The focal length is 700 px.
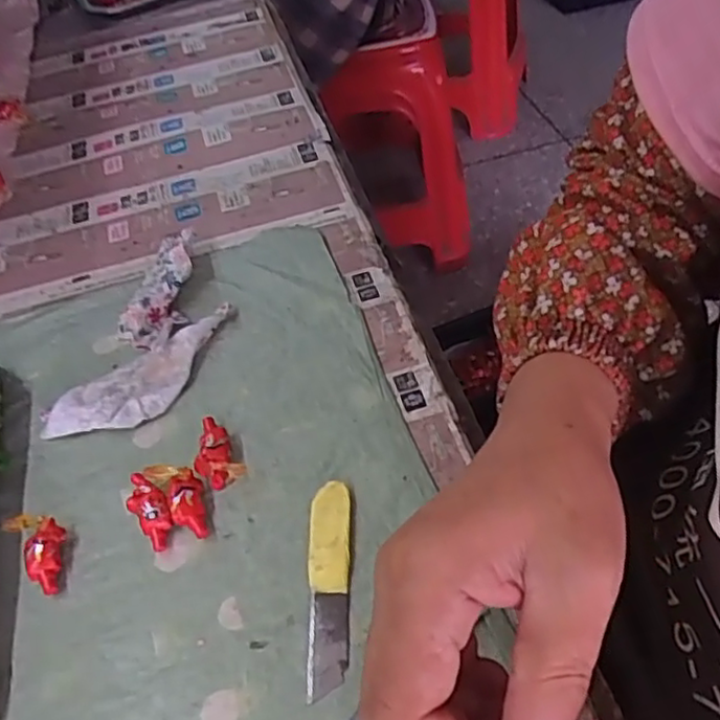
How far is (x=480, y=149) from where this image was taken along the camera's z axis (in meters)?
1.796

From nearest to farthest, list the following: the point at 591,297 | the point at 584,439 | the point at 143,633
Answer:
the point at 584,439
the point at 591,297
the point at 143,633

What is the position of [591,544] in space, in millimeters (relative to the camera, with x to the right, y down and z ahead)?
(72, 57, 211)

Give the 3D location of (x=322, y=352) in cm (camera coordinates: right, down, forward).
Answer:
(-2.3, -0.5, 43.9)

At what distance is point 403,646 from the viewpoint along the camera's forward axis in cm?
20.2

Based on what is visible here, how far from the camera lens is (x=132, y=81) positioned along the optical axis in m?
0.704

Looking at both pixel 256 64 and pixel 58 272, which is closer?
pixel 58 272

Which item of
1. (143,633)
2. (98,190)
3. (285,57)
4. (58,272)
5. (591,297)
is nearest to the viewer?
(591,297)

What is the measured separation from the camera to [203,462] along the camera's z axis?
38.1cm

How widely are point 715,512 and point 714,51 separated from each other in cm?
18.1

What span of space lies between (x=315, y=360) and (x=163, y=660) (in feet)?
0.620

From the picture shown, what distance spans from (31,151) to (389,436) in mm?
460

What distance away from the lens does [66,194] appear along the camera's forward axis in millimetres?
589

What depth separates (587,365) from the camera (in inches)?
10.81

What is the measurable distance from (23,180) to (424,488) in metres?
0.459

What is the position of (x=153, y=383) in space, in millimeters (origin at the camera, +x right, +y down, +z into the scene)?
(-126, 15, 432)

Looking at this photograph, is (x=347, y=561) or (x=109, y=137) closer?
(x=347, y=561)

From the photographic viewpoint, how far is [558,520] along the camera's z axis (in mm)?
215

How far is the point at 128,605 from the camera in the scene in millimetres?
345

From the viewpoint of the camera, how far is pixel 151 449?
0.405m

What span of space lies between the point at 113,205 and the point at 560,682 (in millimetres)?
499

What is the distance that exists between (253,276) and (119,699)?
278 mm

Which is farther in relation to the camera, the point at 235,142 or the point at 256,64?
the point at 256,64
